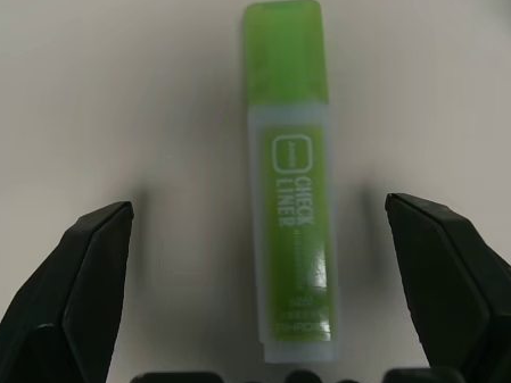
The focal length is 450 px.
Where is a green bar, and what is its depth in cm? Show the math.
Location: (282, 31)
Edge pixels: (245, 56), (323, 50)
Span in the image = √((323 - 245)² + (56 - 50)²) = 78 px
Real span ≈ 2.5 cm
Depth = focal length × real span / span in the image = 450 × 2.5 / 78 = 14.4 cm
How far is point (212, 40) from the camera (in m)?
0.15
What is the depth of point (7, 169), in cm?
15.7
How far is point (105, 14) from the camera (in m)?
0.16
